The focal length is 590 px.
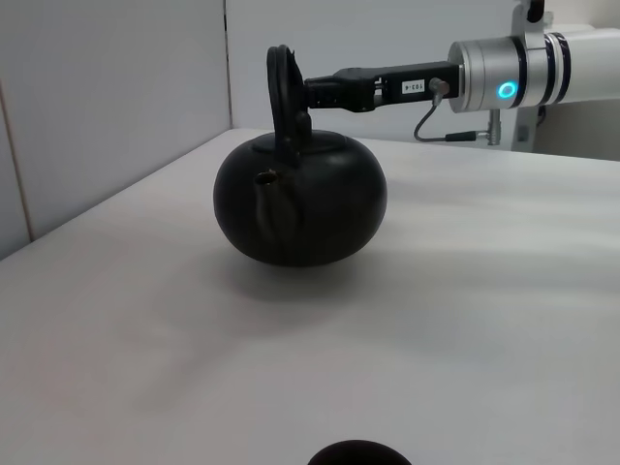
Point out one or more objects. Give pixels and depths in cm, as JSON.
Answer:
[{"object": "arch", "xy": [292, 92], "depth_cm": 40.8}]

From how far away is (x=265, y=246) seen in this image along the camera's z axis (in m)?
0.427

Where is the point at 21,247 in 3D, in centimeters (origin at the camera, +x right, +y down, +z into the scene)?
(-25.0, 1.1, 52.9)

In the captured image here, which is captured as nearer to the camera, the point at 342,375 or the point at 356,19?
the point at 342,375

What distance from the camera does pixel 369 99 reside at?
1.476 ft

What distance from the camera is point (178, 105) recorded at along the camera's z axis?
0.729 m

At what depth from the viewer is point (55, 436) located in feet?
1.052

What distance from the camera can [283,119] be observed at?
406 mm

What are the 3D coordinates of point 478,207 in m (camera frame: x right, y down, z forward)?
(0.178, -0.028, 0.603)

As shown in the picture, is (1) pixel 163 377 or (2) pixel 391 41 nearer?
(1) pixel 163 377

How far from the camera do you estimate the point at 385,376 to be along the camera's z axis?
36.4 centimetres

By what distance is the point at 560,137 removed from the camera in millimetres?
1888

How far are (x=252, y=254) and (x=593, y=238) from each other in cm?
31.3

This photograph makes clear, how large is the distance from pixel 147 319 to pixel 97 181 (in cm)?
24.2

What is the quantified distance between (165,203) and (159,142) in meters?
0.121

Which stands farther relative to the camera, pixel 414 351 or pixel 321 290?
pixel 321 290

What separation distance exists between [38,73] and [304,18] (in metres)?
0.379

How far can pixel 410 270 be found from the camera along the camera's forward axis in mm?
483
